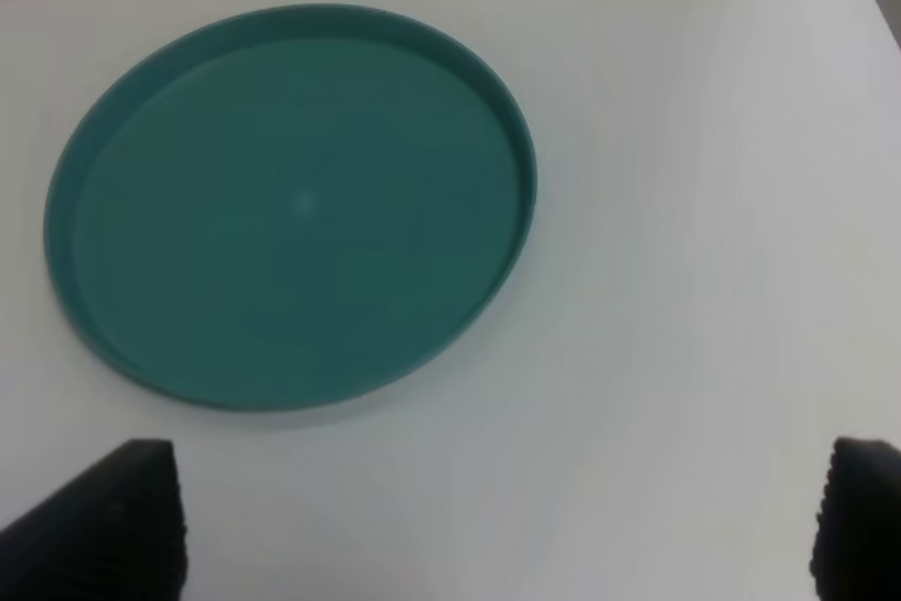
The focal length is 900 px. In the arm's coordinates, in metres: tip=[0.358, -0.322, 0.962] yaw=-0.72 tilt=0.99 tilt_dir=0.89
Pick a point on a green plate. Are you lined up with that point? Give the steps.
Green plate: at (293, 202)
Spot straight below the gripper: below the picture
Error right in the picture ≈ -0.107 m
Error up in the picture ≈ 0.234 m
Picture right, in the arm's axes = (cos(yaw), sin(yaw)) = (cos(-0.72), sin(-0.72)) = (0.752, -0.659)
Picture up, in the arm's axes = (-sin(yaw), cos(yaw)) = (0.659, 0.752)
Move = error right × picture right + error up × picture up = -0.107 × (0.752, -0.659) + 0.234 × (0.659, 0.752) = (0.074, 0.246) m
New position = tip + move = (0.358, -0.322) + (0.074, 0.246) = (0.432, -0.076) m
Length of the move = √(0.074² + 0.246²) = 0.257 m
Lined up (within 0.02 m)? 0.257 ≥ 0.02, so no
